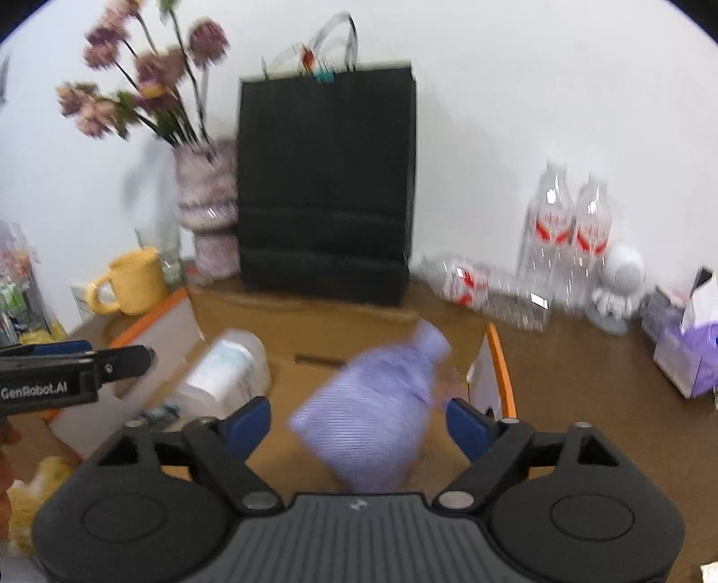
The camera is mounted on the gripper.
The distance from the camera to the spot at pixel column 232, row 169 is 0.46 m.
The distance from the camera to the spot at pixel column 571, row 452 comes out to 0.07 m.
The estimated depth of the spot at pixel column 181, row 321 from the camera is 0.33 m.
The z-distance from the camera to the spot at pixel column 253, row 252 is 0.48 m.
From the camera's viewpoint, the farther of the spot at pixel column 326, row 507 and the spot at pixel column 286, row 482 is the spot at pixel column 286, row 482.
